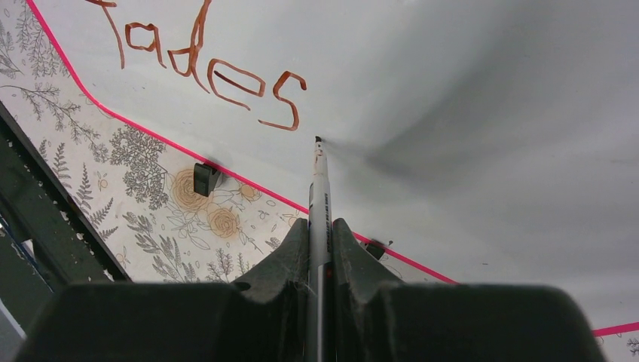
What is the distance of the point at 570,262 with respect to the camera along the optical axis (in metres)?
0.18

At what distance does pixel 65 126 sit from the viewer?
309 millimetres

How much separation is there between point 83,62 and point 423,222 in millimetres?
265

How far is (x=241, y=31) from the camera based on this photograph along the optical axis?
15.3cm

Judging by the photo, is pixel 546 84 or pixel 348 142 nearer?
pixel 546 84

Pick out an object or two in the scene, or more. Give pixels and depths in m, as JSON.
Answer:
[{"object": "white marker", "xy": [319, 188], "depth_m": 0.151}]

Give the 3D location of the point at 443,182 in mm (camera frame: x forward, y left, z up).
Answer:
(174, -64, 1)

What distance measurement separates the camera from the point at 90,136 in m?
0.31

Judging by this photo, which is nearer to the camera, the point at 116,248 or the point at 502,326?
the point at 502,326

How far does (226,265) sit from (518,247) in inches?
9.21

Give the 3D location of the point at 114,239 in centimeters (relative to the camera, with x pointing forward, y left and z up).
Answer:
(31.4, 20.2, -5.3)

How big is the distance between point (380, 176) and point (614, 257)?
0.411 ft

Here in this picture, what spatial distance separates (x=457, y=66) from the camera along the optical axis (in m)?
0.12

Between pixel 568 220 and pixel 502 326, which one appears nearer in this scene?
pixel 502 326

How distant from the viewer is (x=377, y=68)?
0.453ft

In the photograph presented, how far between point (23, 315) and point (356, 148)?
15.60 inches

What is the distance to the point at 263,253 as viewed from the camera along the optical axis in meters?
0.29

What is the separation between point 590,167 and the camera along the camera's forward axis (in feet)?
0.45
